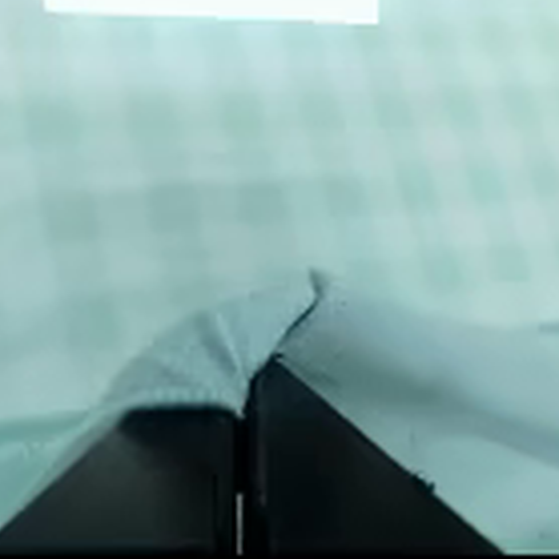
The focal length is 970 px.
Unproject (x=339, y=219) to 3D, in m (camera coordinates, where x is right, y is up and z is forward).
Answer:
(0.048, 0.048, 0.772)

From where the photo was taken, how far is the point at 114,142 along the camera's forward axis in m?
0.700

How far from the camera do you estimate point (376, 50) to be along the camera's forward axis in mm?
858

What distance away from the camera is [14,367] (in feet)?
1.997

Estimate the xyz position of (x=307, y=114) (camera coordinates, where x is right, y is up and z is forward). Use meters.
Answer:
(0.023, 0.136, 0.795)

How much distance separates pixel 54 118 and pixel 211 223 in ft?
0.447

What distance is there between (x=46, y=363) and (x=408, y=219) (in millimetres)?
334

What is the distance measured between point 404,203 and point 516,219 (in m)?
0.121

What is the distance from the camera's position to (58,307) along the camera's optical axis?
0.637 m

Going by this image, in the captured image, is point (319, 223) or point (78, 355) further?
point (319, 223)

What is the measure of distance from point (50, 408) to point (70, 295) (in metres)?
0.078

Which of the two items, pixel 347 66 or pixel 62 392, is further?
pixel 347 66

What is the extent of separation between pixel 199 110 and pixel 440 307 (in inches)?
9.90

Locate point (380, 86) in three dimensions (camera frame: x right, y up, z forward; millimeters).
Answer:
(88, 170, 844)

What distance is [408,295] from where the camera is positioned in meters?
0.780

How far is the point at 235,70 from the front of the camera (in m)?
0.775

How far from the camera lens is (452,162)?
2.796ft

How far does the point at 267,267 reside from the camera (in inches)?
28.54

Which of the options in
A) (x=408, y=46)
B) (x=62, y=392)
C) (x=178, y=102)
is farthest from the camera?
(x=408, y=46)

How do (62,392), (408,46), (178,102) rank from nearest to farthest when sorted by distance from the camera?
(62,392) → (178,102) → (408,46)

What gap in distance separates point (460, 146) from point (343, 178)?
0.138 m

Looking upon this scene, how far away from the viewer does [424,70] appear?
0.877 m

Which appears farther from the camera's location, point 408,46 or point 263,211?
point 408,46
